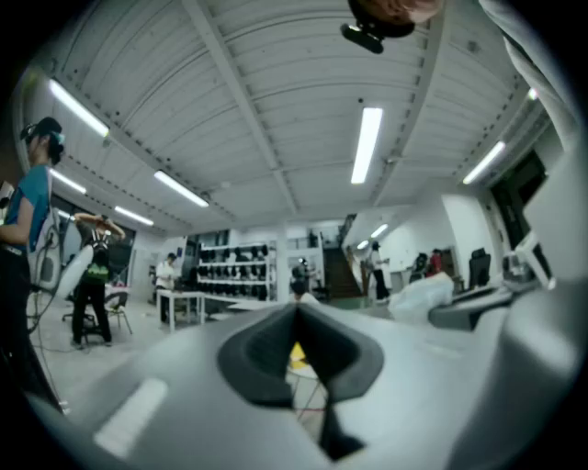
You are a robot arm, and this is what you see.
Operator: Which is nearer to us in this shot, point (x=184, y=211) or point (x=235, y=298)?
Robot: point (x=235, y=298)
Operator: Depth reading at point (x=205, y=185)? No need to be exact. Don't use digits.
Robot: two hundred forty-five centimetres
Operator: Is it point (x=243, y=187) or point (x=336, y=229) that's farther from the camera?
Robot: point (x=336, y=229)
Operator: Please report the distance between the lens and point (x=310, y=208). No need to be exact. Don't use digits.
Robot: three hundred forty-seven centimetres
Operator: Camera-to-point (x=204, y=260) range? No need to be exact. Don't use digits.
Robot: three hundred fifteen centimetres
Operator: how far between point (x=243, y=187) and point (x=310, y=208)
No need to be exact. Don't use digits.
Robot: one hundred sixty-seven centimetres
